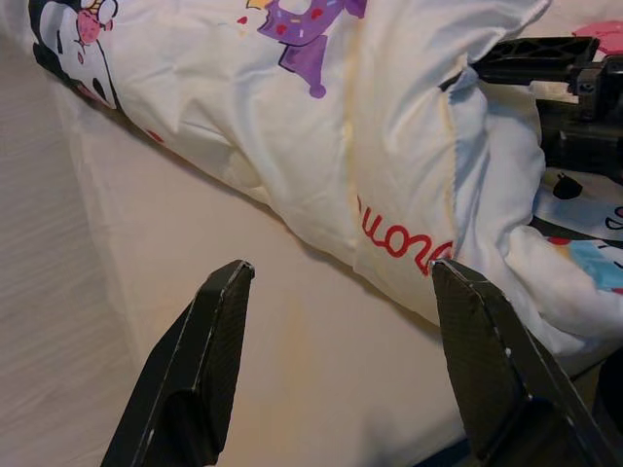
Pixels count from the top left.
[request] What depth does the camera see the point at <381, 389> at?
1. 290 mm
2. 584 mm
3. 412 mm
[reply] 1
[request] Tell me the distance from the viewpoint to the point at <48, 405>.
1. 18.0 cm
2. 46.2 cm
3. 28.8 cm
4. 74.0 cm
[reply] 4
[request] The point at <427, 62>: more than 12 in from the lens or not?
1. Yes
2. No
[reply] 2
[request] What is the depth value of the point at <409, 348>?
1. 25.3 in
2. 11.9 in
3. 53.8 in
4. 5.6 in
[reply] 2
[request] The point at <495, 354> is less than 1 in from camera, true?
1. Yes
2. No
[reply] 2
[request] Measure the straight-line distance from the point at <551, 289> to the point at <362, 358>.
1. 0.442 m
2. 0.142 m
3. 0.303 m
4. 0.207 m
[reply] 2
